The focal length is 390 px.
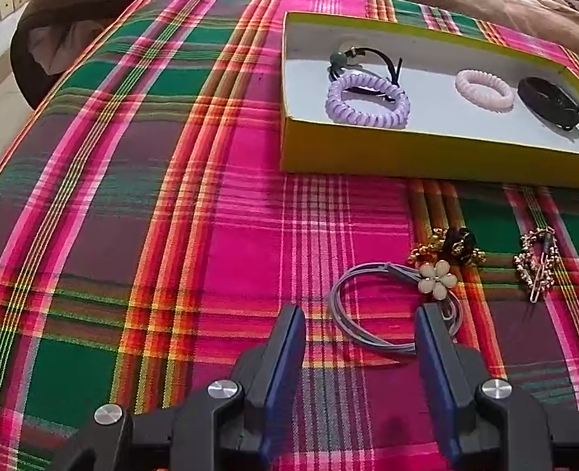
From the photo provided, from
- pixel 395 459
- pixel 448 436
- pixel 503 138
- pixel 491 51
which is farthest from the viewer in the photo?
pixel 491 51

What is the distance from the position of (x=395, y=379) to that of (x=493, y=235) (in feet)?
0.332

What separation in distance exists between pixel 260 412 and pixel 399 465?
7.7 centimetres

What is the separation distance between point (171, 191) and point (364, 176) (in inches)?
4.02

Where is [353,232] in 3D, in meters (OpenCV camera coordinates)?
(0.030, -0.001, 0.184)

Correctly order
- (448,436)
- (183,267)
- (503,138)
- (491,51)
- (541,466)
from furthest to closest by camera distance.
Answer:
(491,51) → (503,138) → (183,267) → (448,436) → (541,466)

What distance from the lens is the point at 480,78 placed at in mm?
286

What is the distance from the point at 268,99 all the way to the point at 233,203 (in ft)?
0.303

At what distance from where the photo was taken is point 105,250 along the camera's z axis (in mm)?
166

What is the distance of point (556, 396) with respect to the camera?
0.437 ft

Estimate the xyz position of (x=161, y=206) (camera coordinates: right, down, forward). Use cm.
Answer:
(-6.3, -1.3, 18.4)

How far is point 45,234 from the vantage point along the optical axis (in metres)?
0.167

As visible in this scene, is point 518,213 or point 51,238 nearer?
point 51,238

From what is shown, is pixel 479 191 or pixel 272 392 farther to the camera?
pixel 479 191

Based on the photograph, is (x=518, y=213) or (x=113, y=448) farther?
(x=518, y=213)

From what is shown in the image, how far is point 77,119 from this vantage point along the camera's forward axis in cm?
21.6

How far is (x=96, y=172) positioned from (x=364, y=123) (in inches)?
6.23

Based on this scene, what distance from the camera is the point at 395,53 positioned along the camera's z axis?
0.288 metres

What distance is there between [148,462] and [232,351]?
7.5 centimetres

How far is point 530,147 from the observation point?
18.6 cm

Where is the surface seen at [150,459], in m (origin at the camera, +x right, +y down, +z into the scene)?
(-0.032, 0.049, 0.072)

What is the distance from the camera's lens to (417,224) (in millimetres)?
191

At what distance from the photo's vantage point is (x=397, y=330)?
155mm
